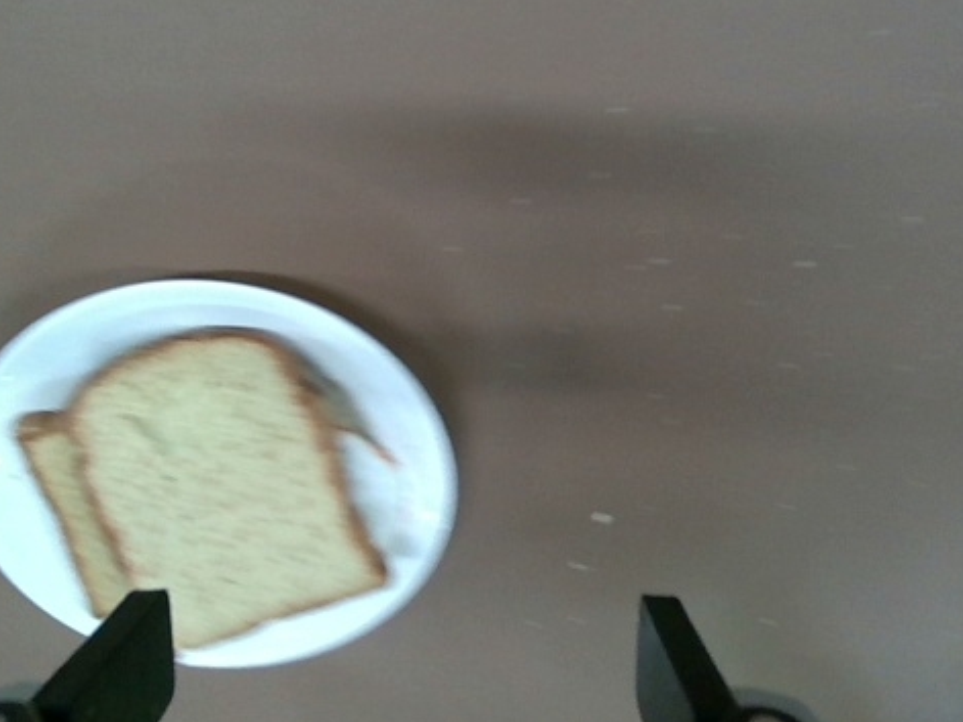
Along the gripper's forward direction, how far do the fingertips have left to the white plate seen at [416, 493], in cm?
About 22.4 cm.
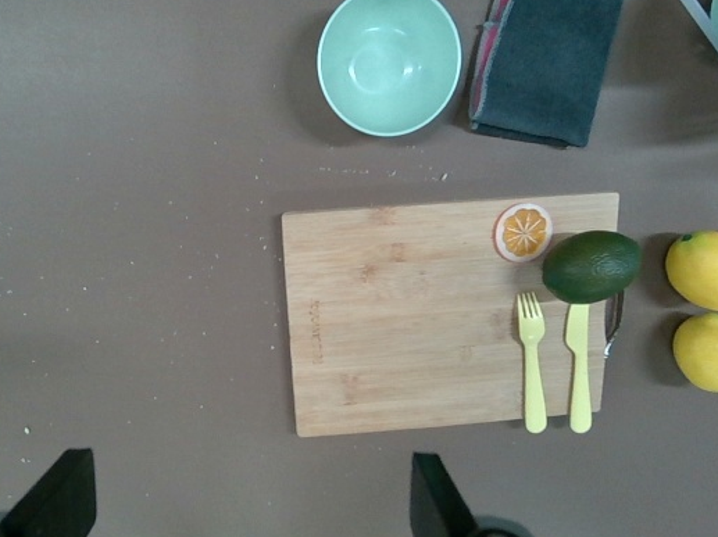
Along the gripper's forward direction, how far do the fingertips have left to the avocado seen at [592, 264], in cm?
About 30.9 cm.
